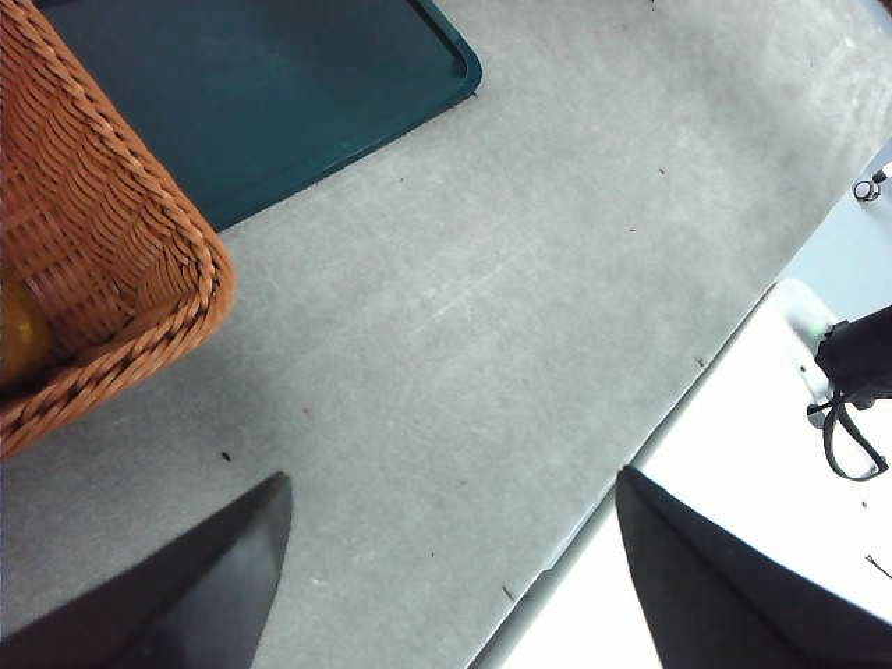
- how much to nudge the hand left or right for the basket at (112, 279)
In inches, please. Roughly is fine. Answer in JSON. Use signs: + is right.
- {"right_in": -6}
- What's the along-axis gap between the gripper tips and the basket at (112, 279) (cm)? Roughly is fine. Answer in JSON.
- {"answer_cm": 18}
